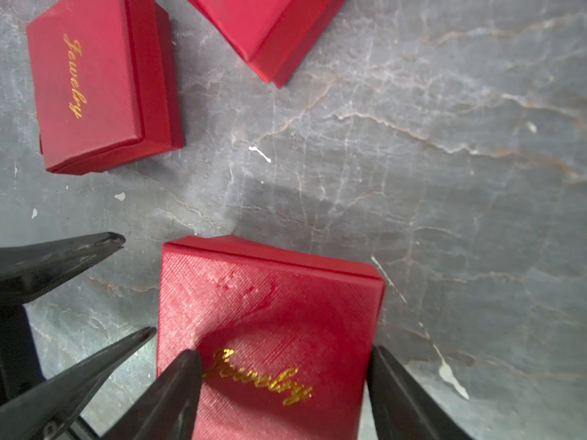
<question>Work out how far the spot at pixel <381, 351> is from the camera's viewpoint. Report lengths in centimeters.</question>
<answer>8.9 cm</answer>
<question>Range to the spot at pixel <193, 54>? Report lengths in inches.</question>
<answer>5.8 in</answer>
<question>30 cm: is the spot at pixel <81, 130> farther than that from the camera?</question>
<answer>No</answer>
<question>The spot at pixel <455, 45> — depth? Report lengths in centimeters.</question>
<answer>10.3 cm</answer>
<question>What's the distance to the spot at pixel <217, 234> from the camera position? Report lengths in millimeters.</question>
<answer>148 mm</answer>
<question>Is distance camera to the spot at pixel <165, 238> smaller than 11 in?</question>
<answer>Yes</answer>
